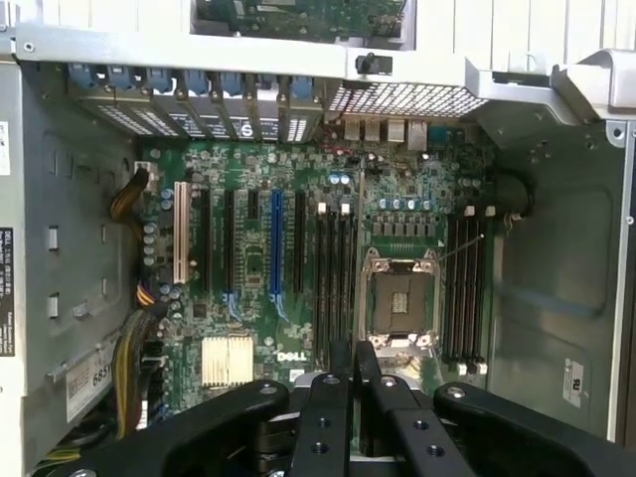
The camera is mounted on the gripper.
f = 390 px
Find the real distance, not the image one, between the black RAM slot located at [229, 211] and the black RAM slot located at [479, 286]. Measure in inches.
around 9.6 inches
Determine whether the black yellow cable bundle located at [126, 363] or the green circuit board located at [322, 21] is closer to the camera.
the black yellow cable bundle
